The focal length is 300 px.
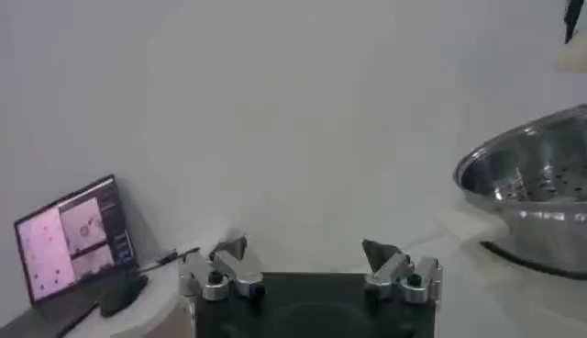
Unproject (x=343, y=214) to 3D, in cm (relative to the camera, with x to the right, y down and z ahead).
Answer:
(12.4, 10.7, 71.9)

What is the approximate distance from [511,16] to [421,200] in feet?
1.286

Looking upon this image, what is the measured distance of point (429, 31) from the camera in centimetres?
59.8

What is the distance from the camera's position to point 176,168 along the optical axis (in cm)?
78.2

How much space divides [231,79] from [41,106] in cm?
56.6

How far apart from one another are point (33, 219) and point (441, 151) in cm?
112.5

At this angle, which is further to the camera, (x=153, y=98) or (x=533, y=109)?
(x=153, y=98)

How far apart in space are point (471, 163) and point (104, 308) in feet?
2.185

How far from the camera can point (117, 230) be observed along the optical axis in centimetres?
80.2

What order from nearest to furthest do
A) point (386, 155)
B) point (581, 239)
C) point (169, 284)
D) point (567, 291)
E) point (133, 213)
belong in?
point (581, 239) → point (567, 291) → point (169, 284) → point (386, 155) → point (133, 213)

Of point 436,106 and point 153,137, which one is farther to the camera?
point 153,137

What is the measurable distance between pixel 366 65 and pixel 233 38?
0.994 ft

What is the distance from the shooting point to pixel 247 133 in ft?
2.376

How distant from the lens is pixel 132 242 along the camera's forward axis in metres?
0.806

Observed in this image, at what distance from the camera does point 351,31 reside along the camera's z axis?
62.8cm

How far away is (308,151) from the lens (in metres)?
0.703

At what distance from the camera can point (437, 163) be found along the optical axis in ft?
2.143

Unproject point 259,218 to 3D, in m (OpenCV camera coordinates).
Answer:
(-0.081, 0.122, 0.762)

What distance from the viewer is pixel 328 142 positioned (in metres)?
0.690

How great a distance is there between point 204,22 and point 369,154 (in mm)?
481

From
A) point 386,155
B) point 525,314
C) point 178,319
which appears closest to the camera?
point 525,314

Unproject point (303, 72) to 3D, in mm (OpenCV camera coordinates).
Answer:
(26, -214, 667)

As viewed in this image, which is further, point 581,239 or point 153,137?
point 153,137
